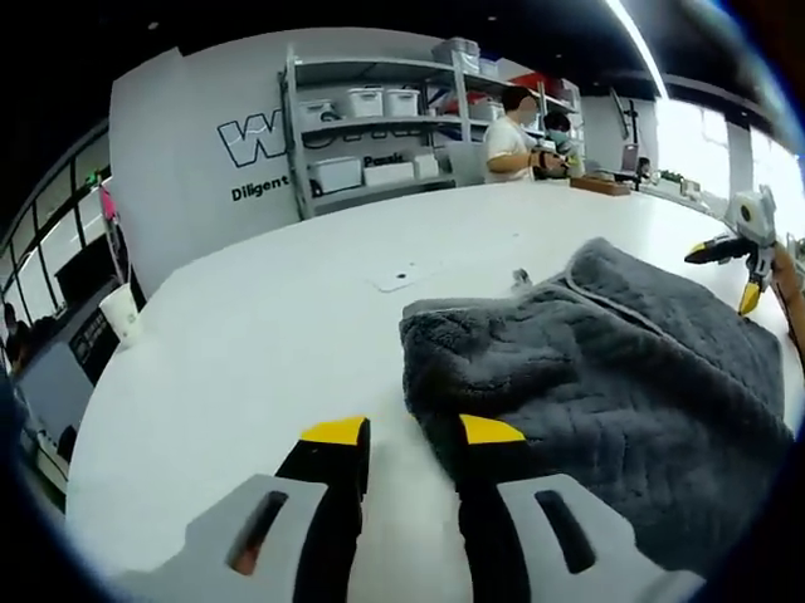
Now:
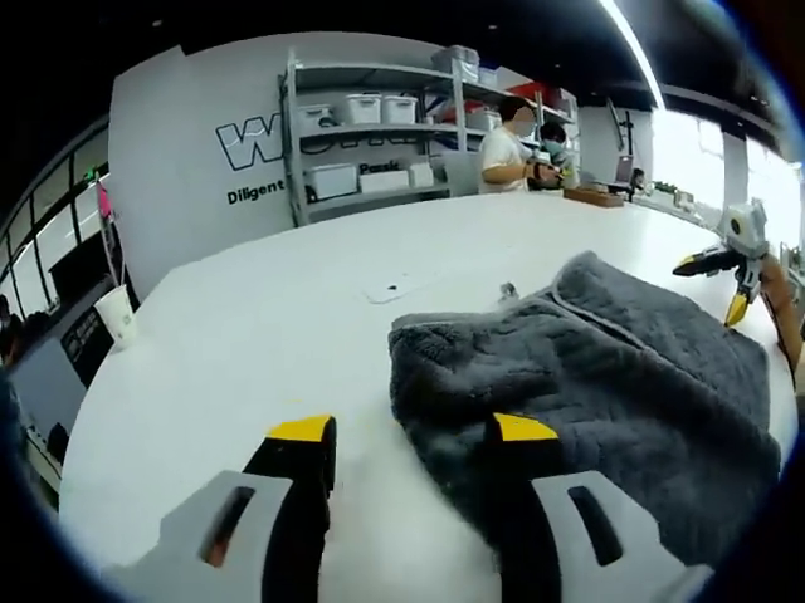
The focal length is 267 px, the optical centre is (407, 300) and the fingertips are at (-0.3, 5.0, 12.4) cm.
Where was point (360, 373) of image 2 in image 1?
[370, 366]
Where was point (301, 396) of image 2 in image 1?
[311, 391]
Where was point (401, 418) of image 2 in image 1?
[416, 412]
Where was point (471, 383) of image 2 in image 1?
[490, 373]
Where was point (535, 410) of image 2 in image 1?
[557, 400]
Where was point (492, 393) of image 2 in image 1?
[511, 383]
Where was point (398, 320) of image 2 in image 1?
[409, 307]
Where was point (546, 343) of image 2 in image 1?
[565, 329]
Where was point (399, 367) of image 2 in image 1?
[411, 357]
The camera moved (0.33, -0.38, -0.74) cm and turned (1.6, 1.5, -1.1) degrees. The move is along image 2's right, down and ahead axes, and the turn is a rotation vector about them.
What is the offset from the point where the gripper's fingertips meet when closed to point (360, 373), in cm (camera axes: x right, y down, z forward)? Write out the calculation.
In image 1: (370, 366)
Lens distortion: small
Corrected for the turn = (370, 366) rotated by (-1.6, -1.5, 1.1) degrees = (361, 373)
Shift in x = 361 - 360 = 1 px, too small to triangulate
Estimated depth: about 19.3 cm
Right of the camera: about -3.5 cm
Down from the camera: about 5.5 cm
Offset = (right, down, depth) - fingertips = (-3.5, 5.5, 19.3) - (-0.3, 5.0, 12.4) = (-3.2, 0.5, 6.9) cm
Would the fingertips close on that exact spot? no
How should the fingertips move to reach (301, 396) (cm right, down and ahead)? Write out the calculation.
In image 1: (311, 391)
Lens distortion: small
Corrected for the turn = (311, 391) rotated by (-1.6, -1.5, 1.1) degrees = (300, 398)
Shift in y = 398 - 396 = 2 px, too small to triangulate
Estimated depth: about 17.4 cm
Right of the camera: about -7.7 cm
Down from the camera: about 7.0 cm
Offset = (right, down, depth) - fingertips = (-7.7, 7.0, 17.4) - (-0.3, 5.0, 12.4) = (-7.4, 2.0, 5.0) cm
Would the fingertips close on that exact spot? no
